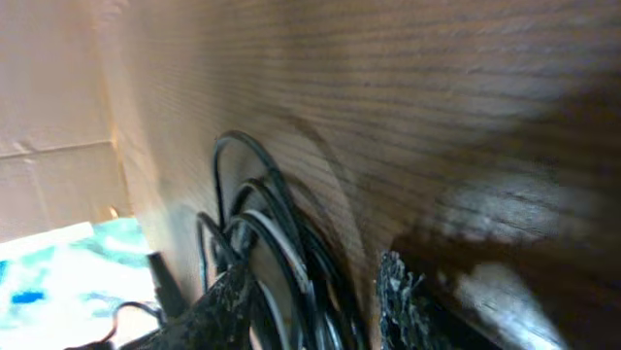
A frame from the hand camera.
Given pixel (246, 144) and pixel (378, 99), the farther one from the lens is pixel (246, 144).
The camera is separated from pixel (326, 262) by 12.2 centimeters.
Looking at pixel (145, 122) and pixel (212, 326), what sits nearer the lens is pixel (212, 326).
